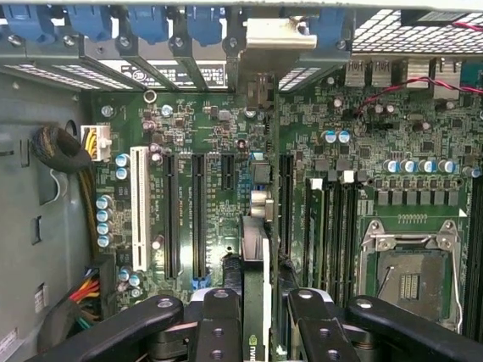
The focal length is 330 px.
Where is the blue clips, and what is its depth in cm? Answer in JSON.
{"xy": [149, 22], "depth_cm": 11.1}
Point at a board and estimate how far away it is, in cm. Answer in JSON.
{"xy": [220, 125], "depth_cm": 23.6}
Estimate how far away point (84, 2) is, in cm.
8.5
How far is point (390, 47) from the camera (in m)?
0.186
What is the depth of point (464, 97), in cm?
23.7
